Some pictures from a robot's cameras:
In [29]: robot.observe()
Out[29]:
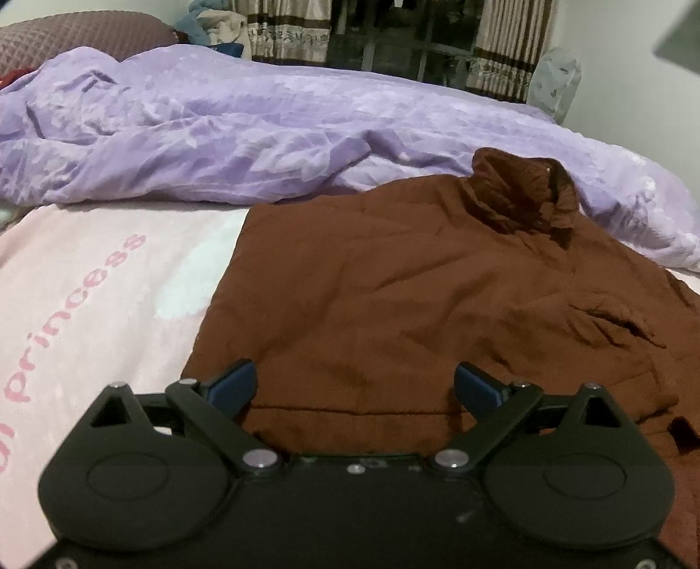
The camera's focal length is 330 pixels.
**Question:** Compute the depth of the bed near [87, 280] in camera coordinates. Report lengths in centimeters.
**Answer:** 22.6

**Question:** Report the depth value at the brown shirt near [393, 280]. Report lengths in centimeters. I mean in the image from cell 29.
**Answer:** 21.4

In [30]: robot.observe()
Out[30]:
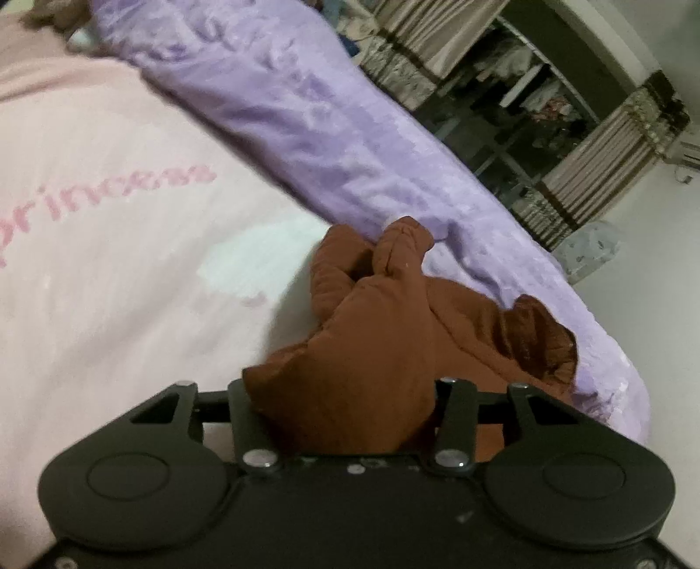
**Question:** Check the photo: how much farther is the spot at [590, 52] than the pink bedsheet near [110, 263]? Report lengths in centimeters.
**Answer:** 155.3

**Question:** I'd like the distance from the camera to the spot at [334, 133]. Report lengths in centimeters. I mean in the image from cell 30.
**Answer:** 35.8

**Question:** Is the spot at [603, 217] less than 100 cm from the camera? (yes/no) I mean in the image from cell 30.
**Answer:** No.

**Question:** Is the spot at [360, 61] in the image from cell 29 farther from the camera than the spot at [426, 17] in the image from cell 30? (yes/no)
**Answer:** Yes.

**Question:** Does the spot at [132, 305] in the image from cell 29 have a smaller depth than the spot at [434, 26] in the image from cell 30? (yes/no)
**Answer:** Yes.

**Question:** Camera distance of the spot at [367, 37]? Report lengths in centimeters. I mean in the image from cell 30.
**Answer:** 173.4

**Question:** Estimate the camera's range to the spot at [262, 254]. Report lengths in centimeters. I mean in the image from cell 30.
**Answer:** 24.5

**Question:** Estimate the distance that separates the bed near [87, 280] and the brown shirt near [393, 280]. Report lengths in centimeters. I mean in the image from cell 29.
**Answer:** 27.6

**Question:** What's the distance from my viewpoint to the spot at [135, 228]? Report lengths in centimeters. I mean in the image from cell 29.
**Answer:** 28.9

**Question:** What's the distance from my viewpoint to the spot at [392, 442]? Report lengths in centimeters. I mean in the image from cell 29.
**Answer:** 13.3

